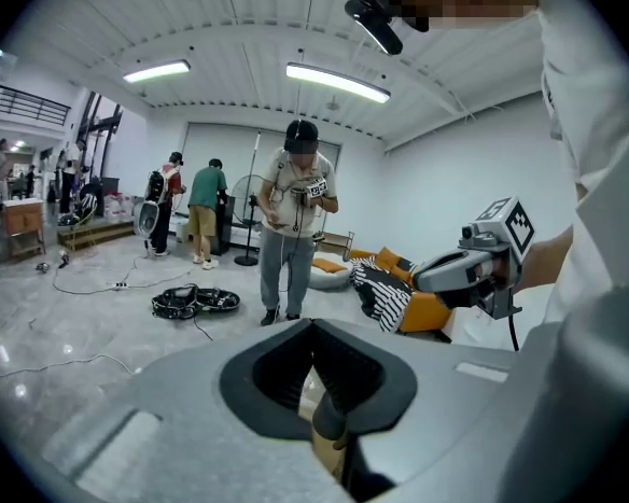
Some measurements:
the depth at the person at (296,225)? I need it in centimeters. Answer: Around 113.7 centimeters.
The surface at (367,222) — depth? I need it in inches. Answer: Roughly 142.1 inches.
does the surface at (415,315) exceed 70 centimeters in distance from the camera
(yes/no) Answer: Yes.
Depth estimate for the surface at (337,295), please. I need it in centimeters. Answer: Somewhere near 230.1 centimeters.
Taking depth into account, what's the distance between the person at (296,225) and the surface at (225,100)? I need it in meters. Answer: It's about 3.535 meters.
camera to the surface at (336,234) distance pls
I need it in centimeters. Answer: The camera is 366.0 centimeters from the surface at (336,234).
